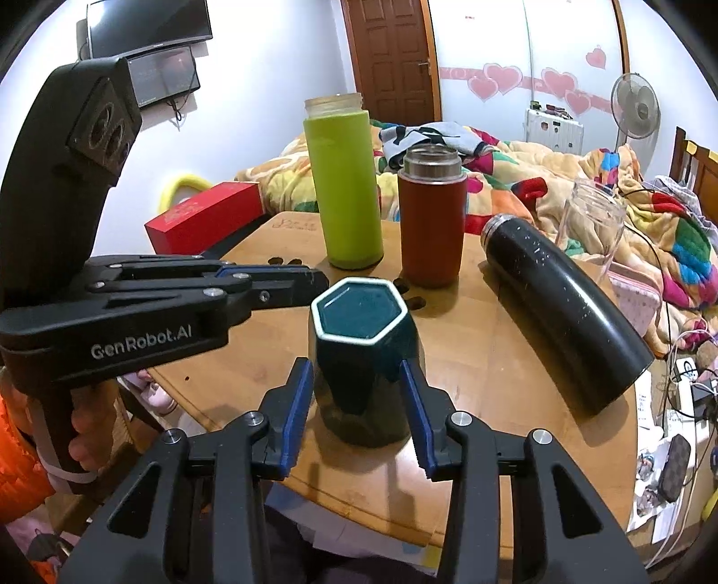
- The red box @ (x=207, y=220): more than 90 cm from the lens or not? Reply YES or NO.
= NO.
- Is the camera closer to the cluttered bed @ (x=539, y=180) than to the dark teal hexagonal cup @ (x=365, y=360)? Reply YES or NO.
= NO.
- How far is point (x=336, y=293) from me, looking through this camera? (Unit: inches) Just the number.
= 5.2
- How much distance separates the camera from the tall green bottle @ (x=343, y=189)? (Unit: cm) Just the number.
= 23.7
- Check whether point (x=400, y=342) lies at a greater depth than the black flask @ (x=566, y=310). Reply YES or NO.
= NO.
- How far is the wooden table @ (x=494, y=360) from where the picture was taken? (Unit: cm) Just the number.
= 19.2
